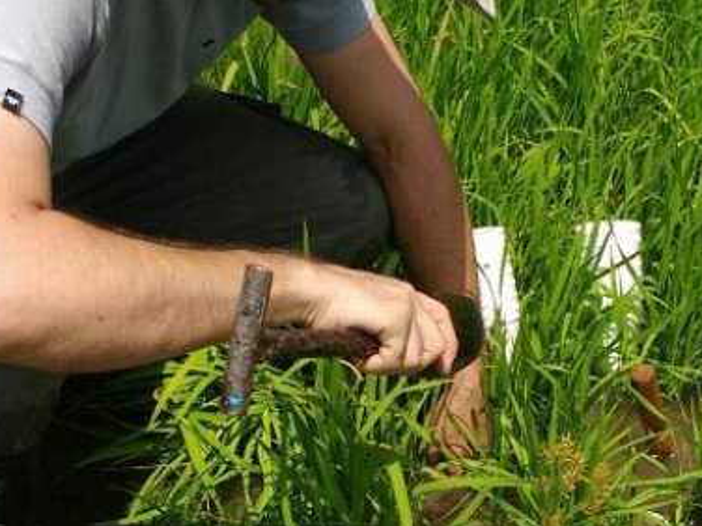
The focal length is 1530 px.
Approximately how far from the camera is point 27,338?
1526 mm

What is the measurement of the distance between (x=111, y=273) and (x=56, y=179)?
30.0 inches

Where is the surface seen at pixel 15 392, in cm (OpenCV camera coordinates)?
(-42, 16, 196)

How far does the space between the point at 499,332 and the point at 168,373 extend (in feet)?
1.69

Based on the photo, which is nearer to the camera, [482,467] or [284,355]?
[284,355]

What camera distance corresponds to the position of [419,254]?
242 centimetres

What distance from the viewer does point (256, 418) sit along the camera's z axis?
231cm

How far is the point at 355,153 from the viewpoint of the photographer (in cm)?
246

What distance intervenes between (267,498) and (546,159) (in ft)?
2.66

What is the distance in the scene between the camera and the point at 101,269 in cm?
154

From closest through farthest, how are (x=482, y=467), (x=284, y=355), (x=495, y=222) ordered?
(x=284, y=355), (x=482, y=467), (x=495, y=222)

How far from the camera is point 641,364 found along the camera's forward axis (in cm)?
235

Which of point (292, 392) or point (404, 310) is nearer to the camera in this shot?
point (404, 310)

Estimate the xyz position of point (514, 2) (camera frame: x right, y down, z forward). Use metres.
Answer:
(0.30, -0.49, 2.84)

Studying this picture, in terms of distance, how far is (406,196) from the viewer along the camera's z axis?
2.40 m

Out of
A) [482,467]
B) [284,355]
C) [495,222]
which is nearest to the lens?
[284,355]

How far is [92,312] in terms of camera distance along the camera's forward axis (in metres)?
1.53

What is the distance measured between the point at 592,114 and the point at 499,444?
2.23ft

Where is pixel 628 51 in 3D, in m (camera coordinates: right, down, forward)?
(0.52, -0.40, 2.86)

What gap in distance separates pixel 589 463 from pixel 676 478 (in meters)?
0.13

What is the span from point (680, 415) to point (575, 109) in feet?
1.99

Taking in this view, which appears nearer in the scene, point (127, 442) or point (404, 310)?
point (404, 310)

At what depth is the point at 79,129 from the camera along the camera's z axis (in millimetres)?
2017
